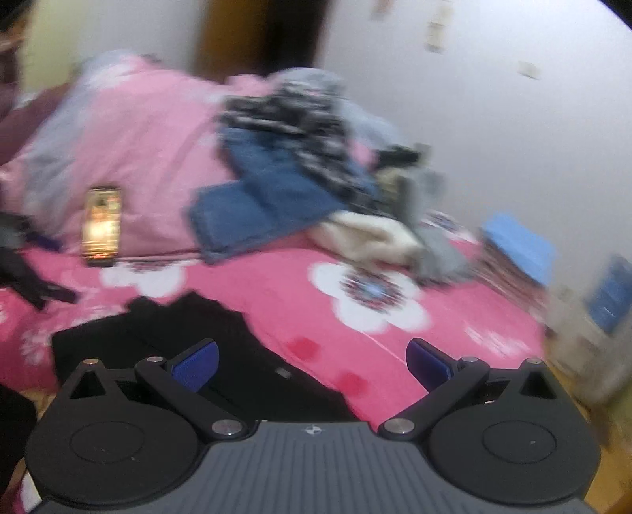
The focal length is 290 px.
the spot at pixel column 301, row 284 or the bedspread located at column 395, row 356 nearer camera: bedspread located at column 395, row 356
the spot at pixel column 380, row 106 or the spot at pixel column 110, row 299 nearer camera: spot at pixel column 110, row 299
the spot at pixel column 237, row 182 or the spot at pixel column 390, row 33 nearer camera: spot at pixel column 237, row 182
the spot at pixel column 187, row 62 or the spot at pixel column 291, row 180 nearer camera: spot at pixel column 291, row 180
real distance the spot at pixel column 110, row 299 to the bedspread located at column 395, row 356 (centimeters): 48.8
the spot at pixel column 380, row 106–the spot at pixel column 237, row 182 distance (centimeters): 150.4
